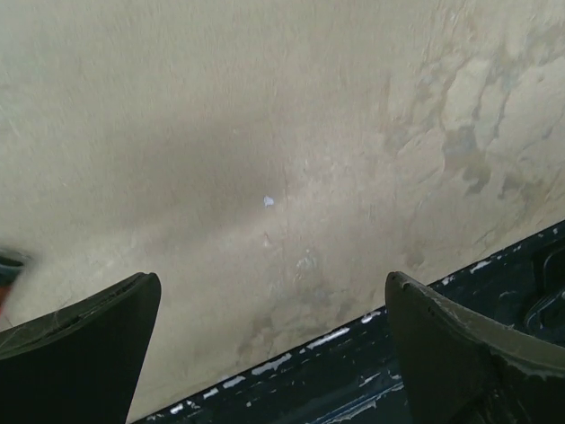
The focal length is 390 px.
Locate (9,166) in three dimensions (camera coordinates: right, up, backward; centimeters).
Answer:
(-11.6, 1.9, -16.6)

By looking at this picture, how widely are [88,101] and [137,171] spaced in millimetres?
36

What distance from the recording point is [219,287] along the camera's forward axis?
0.212m

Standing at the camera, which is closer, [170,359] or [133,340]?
[133,340]

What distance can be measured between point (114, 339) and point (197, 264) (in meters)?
0.095

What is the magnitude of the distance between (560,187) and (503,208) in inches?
2.01

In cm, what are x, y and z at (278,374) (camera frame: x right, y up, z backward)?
(-0.3, -10.1, -23.9)

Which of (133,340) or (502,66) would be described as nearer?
(133,340)

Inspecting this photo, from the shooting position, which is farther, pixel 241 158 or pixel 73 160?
pixel 241 158

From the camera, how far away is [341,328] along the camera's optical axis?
24.6 cm

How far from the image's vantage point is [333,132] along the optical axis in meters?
0.205

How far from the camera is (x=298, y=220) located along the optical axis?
0.214 metres

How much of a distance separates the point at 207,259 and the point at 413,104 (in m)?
0.142

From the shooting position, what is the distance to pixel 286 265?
0.220 m

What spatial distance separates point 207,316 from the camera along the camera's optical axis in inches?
8.48

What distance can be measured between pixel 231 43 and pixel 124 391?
14.7 centimetres

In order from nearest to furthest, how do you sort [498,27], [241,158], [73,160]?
[73,160] < [241,158] < [498,27]

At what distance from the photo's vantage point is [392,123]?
21.3 centimetres

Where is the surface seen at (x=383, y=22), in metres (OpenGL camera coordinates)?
(0.051, 0.096, -0.195)

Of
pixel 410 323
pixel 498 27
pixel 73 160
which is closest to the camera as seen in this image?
pixel 410 323

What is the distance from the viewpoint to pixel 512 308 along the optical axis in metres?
0.284

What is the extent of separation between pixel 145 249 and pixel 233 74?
0.314 ft

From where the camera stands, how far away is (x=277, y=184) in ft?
0.669
